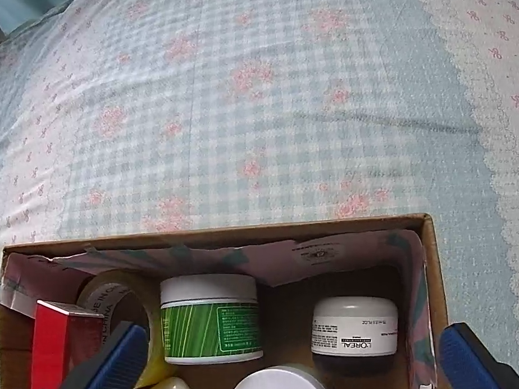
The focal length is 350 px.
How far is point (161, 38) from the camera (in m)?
0.36
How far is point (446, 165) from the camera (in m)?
0.26
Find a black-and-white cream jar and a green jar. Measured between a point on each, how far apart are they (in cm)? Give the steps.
Black-and-white cream jar: at (354, 334), depth ≈ 19.0 cm
Green jar: at (210, 319), depth ≈ 19.9 cm
Gap in the image plane ≈ 8.5 cm
Depth gap = 19.9 - 19.0 = 0.9 cm
Distance = √(gap in the image plane² + depth gap²) = √(8.5² + 0.9²) = 8.5 cm
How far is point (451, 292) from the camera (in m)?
0.24
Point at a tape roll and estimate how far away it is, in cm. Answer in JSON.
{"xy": [112, 294], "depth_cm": 26.1}
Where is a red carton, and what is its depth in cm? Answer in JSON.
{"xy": [58, 344], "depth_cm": 19.3}
